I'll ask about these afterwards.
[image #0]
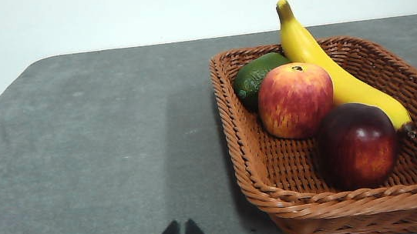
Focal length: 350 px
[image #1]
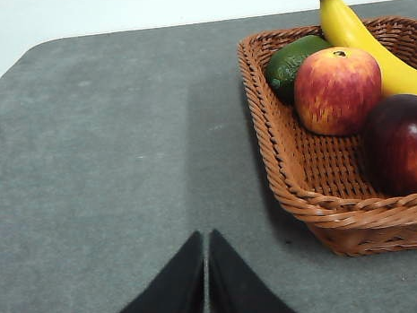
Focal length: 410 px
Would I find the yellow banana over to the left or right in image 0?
right

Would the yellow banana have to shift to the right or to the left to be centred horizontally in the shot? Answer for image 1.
left

